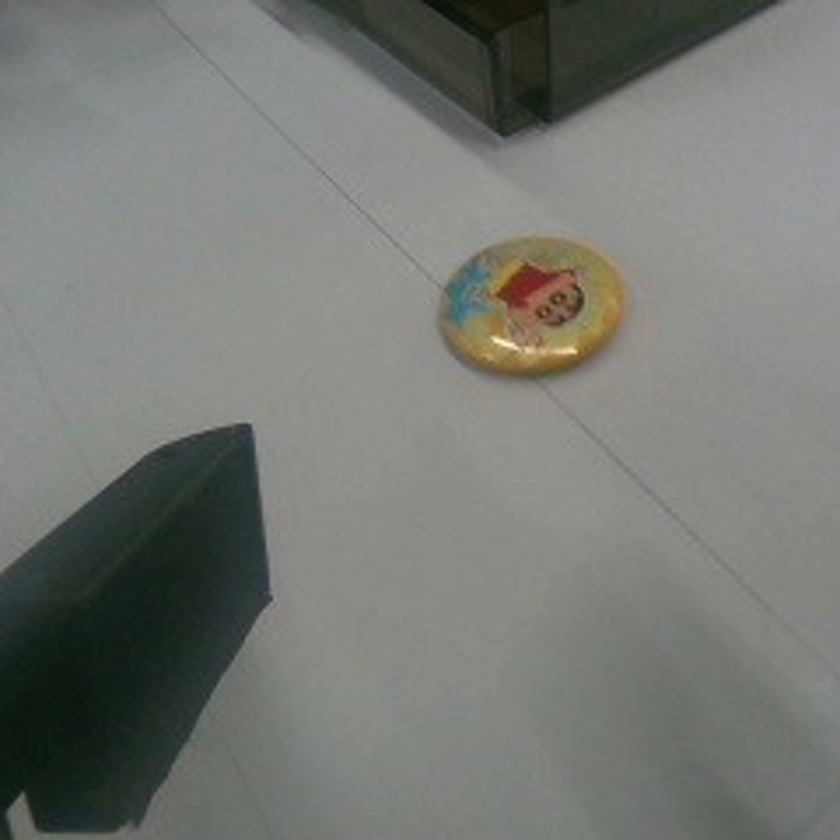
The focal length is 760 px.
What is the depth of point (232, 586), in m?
0.085
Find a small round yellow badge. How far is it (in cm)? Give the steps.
Position in the image: (533, 292)
Edge pixels: (439, 306), (621, 306)
Apparent size = 621 - 439 = 182 px
Real size ≈ 4.3 cm
Distance = focal length · real size / apparent size = 760 · 4.3 / 182 = 18.0 cm
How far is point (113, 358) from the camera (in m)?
0.188
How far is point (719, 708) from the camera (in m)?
0.132
